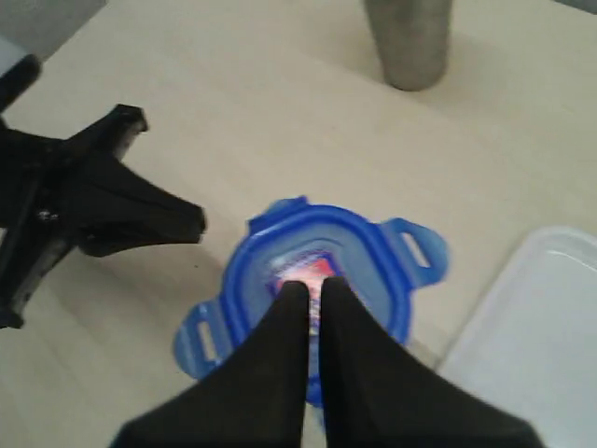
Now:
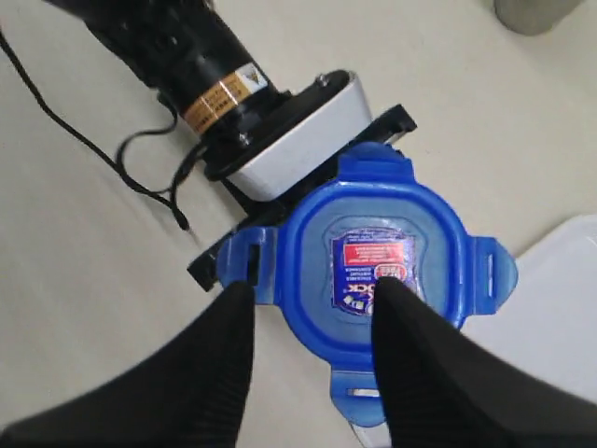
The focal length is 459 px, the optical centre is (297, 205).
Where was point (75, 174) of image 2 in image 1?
[62, 327]
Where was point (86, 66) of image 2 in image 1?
hidden
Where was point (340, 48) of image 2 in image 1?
[271, 152]
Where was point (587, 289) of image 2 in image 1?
[575, 305]
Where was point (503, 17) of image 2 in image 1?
[398, 84]
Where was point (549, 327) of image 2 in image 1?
[546, 358]
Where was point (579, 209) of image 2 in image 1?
[536, 225]
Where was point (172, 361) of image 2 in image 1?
on the gripper
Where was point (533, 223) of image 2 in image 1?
[491, 252]
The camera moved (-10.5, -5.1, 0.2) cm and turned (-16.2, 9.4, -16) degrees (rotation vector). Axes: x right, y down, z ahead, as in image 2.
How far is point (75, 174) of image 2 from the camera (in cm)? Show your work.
Same point in image 1: (62, 327)
Lens distortion: small
With the camera's turn undone = (62, 327) rotated by (16.2, -9.4, 16) degrees = (-47, 115)
Shift in x = -47 - 75 = -122 px
Pixels from centre = -47 - 297 = -344 px
Depth = (focal length * move right - pixels from centre * move ahead) / shift = (459 * (-10.5) - (-344) * 0.2) / (-122) = (-4819.5 - (-68.8)) / (-122) = -4750.7 / (-122) = 38.9 cm
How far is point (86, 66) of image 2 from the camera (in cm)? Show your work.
Same point in image 1: hidden, so can't triangulate
Estimated depth ~ 41.8 cm
